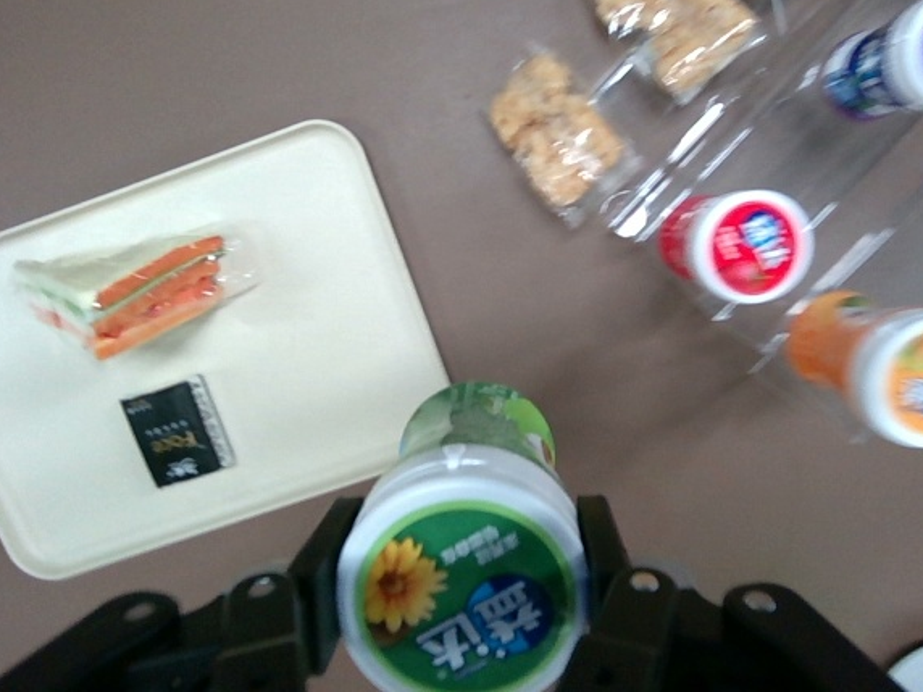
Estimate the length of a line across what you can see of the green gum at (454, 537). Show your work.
True span ≈ 4.8 cm
Edge pixels: (349, 537), (580, 537)
Span in pixels = 580 - 349 = 231 px
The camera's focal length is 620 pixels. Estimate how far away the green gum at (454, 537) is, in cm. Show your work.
Depth = focal length · true span / span in pixels = 620 · 4.8 / 231 = 12.9 cm
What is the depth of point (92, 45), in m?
0.443
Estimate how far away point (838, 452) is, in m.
0.491
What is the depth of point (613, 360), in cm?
47.8
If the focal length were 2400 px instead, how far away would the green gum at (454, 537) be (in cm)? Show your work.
Depth = focal length · true span / span in pixels = 2400 · 4.8 / 231 = 49.9 cm
